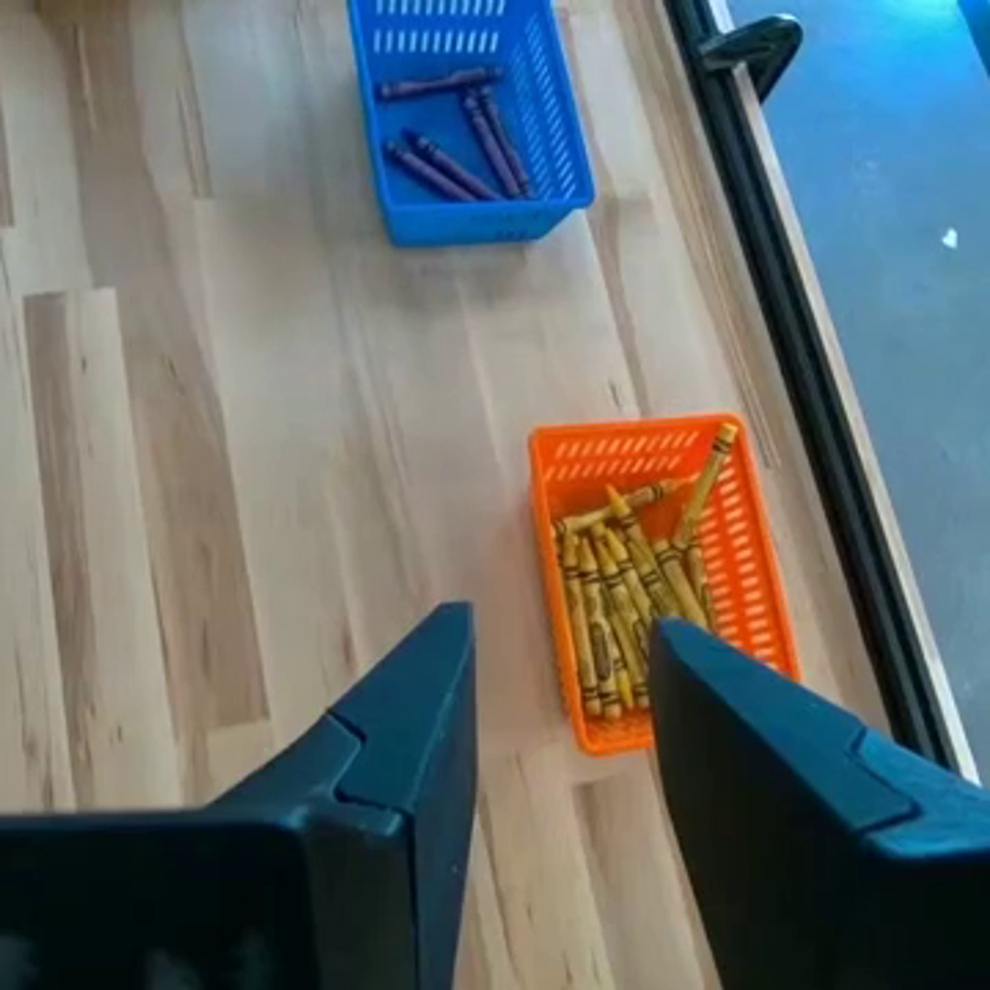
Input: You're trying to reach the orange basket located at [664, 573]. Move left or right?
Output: Right
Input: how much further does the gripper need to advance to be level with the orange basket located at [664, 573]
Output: 0.323 m
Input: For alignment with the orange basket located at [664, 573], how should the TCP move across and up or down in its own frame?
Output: 0.075 m right, 0.143 m down
